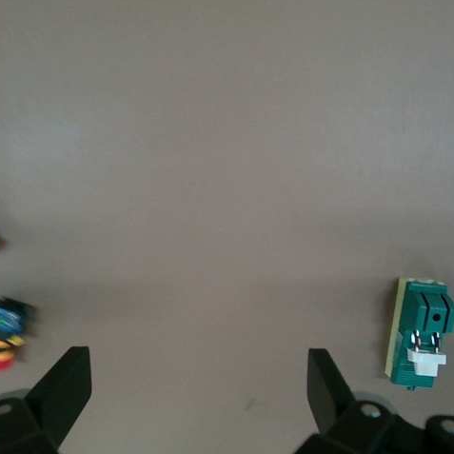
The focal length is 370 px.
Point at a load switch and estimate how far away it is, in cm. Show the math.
Location: (424, 332)
Opposite edges: (412, 389), (430, 280)
Size in the image = sqrt((430 - 412)^2 + (389 - 280)^2) = 110 px
True size ≈ 13.0 cm
Distance = focal length * true size / size in the image = 370 * 13.0 / 110 = 43.7 cm
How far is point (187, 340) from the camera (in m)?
0.441
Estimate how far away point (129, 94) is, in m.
0.403
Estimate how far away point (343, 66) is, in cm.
40.2
